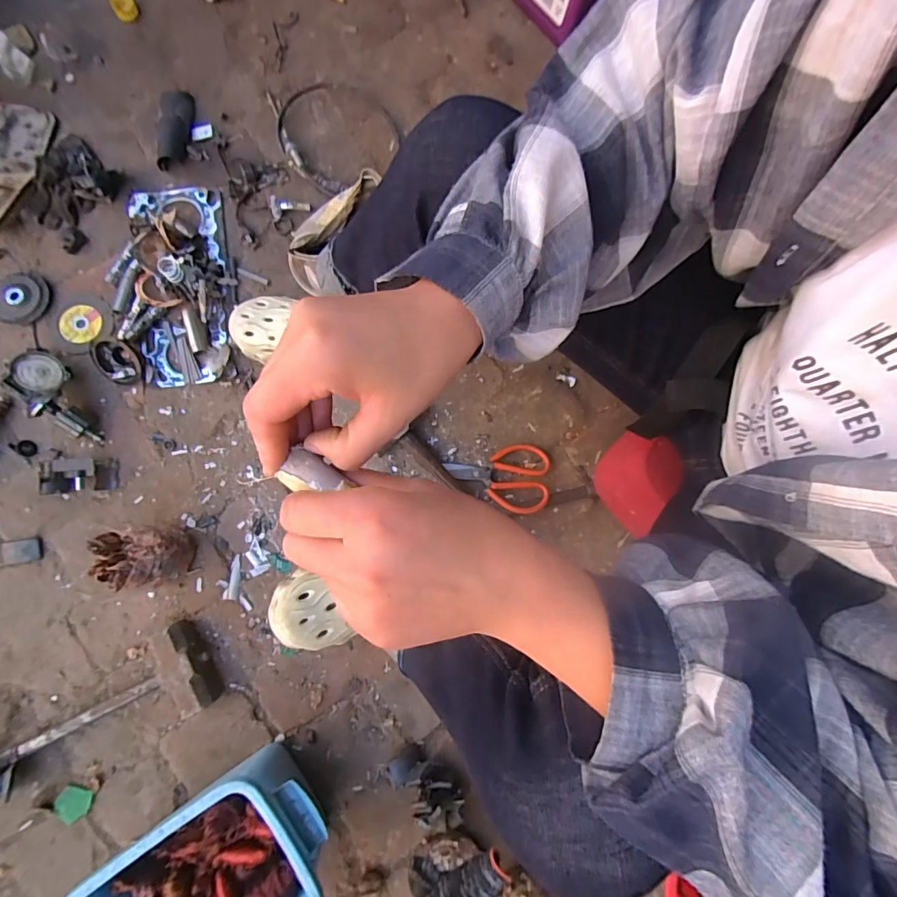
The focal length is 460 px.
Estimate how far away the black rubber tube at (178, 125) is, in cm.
77.0
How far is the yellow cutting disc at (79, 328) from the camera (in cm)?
75.1
